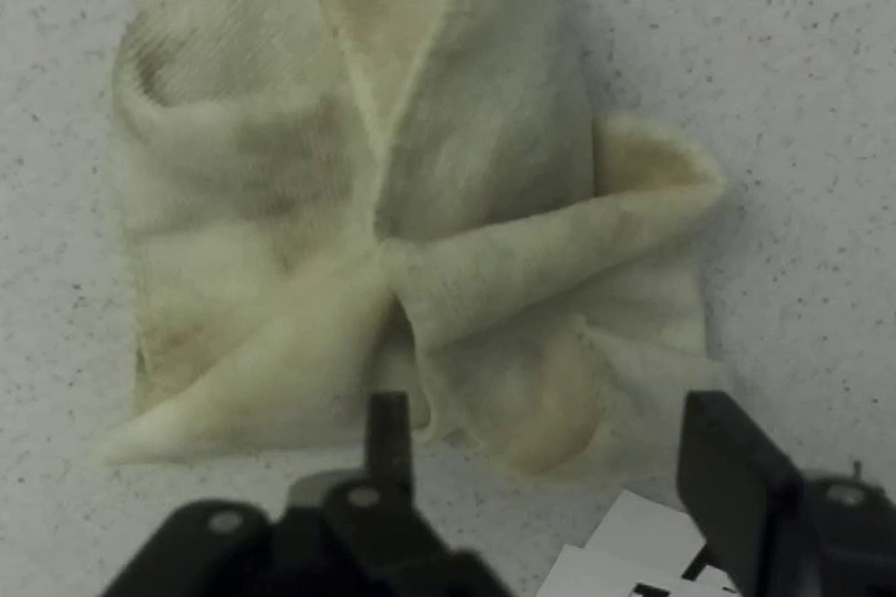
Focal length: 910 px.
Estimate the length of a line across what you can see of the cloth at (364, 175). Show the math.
True size ~ 16.3 cm
Opposite edges: (117, 172), (721, 180)
Size in the image = sqrt((721 - 117)**2 + (180 - 172)**2) = 604 px
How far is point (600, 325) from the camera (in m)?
0.244
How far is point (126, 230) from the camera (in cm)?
26.2
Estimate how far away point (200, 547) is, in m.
0.112
